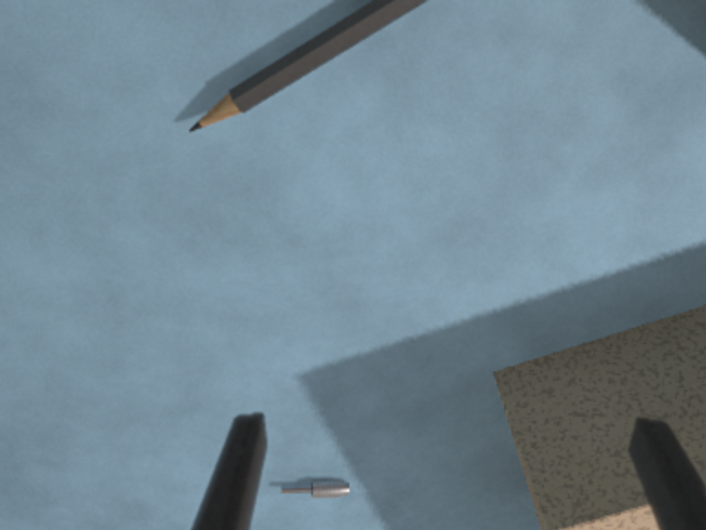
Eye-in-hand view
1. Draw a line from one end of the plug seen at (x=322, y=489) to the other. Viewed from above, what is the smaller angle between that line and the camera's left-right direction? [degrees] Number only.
6
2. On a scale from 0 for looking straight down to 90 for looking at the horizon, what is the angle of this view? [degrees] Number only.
35
